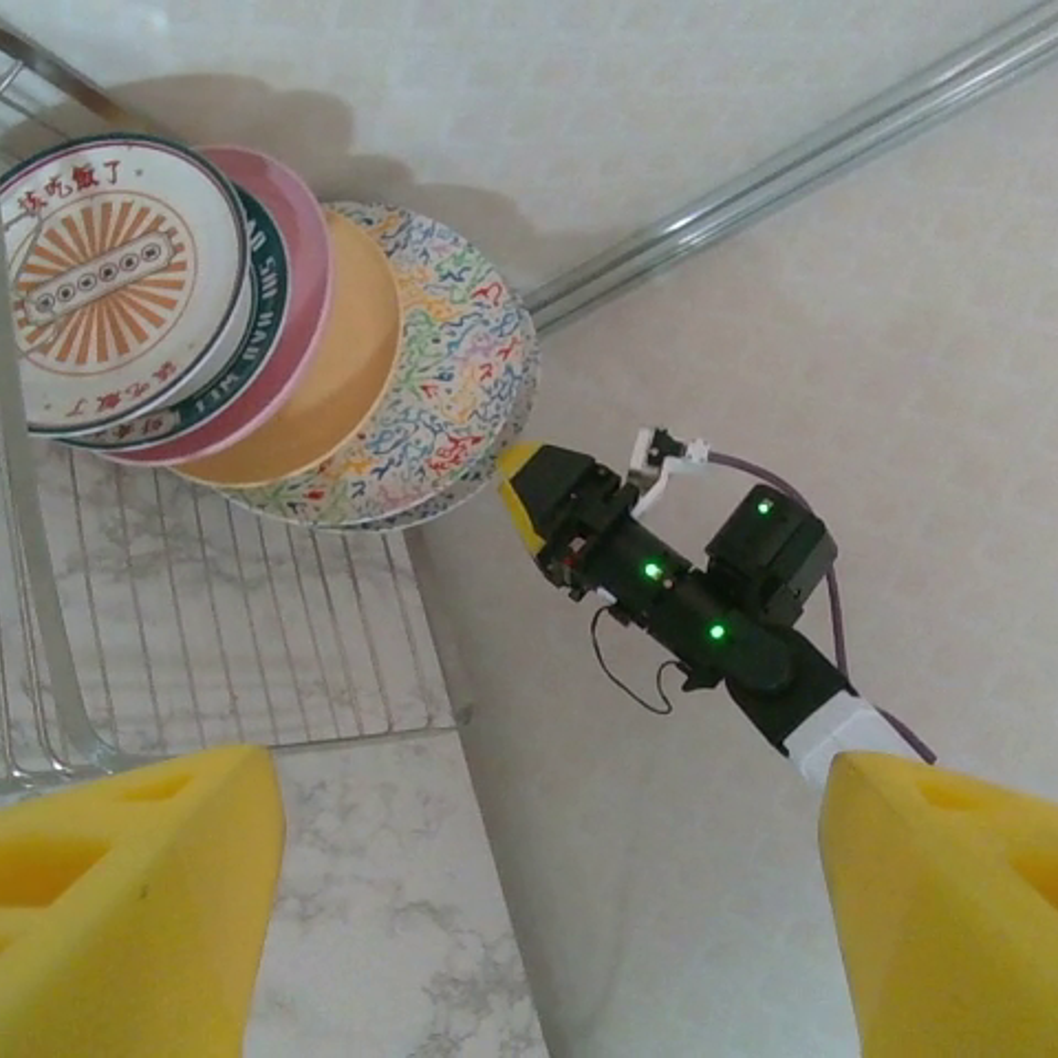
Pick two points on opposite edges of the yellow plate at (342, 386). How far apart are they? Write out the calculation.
Actual size ≈ 17.1 cm
Opposite edges: (248, 486), (383, 256)
Size in the image = √((383 − 248)² + (486 − 256)²) = 267 px
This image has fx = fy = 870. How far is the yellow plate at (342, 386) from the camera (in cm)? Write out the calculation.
Distance from the camera = focal length × actual size / size in the image = 870 × 17.1 / 267 = 55.7 cm
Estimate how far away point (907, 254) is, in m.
0.746
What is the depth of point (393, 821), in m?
0.659
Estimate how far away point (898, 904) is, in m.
0.076
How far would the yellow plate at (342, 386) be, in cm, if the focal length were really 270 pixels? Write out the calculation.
Distance from the camera = focal length × actual size / size in the image = 270 × 17.1 / 267 = 17.3 cm
